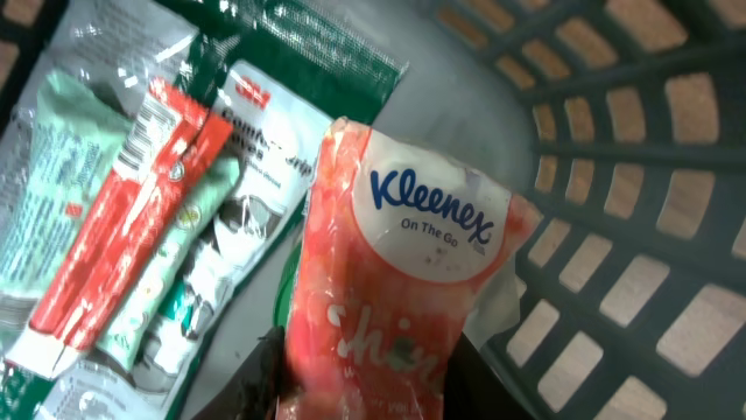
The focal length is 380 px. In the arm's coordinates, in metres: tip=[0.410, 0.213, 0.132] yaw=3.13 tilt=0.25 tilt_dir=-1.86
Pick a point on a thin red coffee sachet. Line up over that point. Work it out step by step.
Thin red coffee sachet: at (180, 134)
Spot straight below the gripper: (369, 345)
Offset right in the picture ≈ -0.071 m
Offset up in the picture ≈ 0.050 m
Picture right, in the arm's axes = (cos(yaw), sin(yaw)) = (cos(3.13), sin(3.13)) = (-1.000, 0.012)
Picture up, in the arm's axes = (-sin(yaw), cos(yaw)) = (-0.012, -1.000)
Move = offset right · picture right + offset up · picture up = -0.071 · (-1.000, 0.012) + 0.050 · (-0.012, -1.000) = (0.070, -0.051) m
New position = tip + move = (0.410, 0.213) + (0.070, -0.051) = (0.480, 0.162) m
Length of the move = √(0.070² + (-0.051)²) = 0.087 m
Lined up before the move (within 0.02 m)? 0.087 ≥ 0.02, so no
